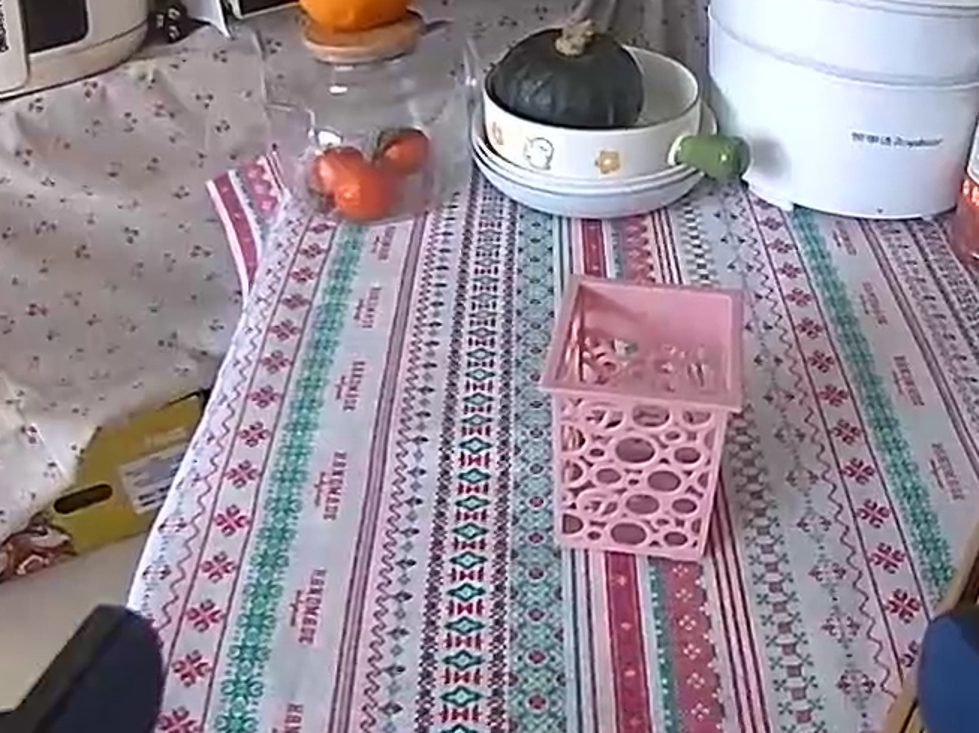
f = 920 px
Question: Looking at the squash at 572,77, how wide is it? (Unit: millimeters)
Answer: 102

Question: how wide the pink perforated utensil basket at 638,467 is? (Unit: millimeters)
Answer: 68

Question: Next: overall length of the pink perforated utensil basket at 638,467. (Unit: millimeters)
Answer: 118

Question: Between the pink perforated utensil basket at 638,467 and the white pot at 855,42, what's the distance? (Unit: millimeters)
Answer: 323

